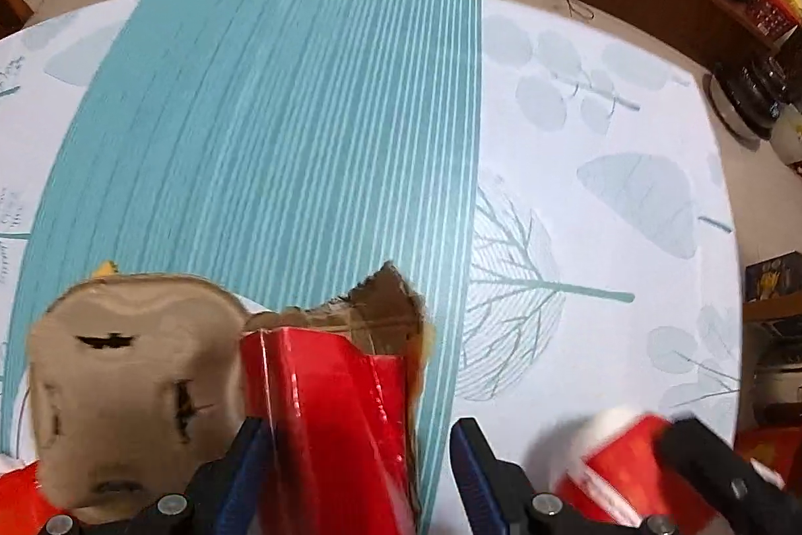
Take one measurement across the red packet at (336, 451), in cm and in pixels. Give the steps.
Real span ≈ 3.8 cm
Edges: (276, 458), (405, 444)
Apparent span = √((405 − 276)² + (458 − 444)²) = 130 px
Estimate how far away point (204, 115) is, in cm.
18.0
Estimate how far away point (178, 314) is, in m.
0.117
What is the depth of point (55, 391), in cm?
10.0
